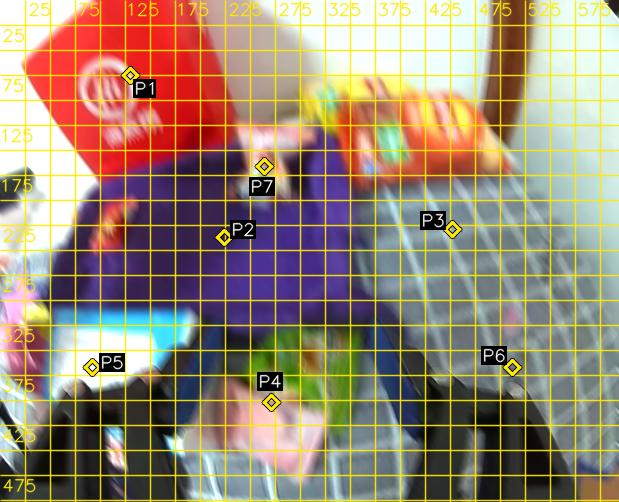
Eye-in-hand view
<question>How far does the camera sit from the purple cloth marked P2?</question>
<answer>25.6 cm</answer>
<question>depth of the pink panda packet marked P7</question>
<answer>24.5 cm</answer>
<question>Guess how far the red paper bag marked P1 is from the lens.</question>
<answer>20.9 cm</answer>
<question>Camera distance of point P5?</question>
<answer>13.4 cm</answer>
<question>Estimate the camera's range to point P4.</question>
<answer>14.9 cm</answer>
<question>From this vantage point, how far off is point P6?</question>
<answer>15.3 cm</answer>
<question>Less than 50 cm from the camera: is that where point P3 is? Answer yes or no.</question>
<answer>Yes</answer>
